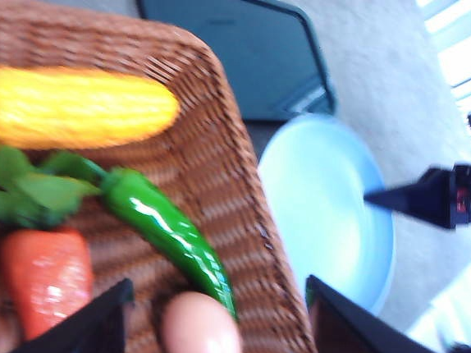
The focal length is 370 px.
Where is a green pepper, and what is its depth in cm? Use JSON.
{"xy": [130, 196], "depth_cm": 22.6}
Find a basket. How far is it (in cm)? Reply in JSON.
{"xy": [202, 160], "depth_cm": 28.4}
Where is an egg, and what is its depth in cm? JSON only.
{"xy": [200, 334], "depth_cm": 22.1}
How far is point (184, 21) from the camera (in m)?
0.361
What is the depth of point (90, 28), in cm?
22.3
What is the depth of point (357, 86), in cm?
56.4
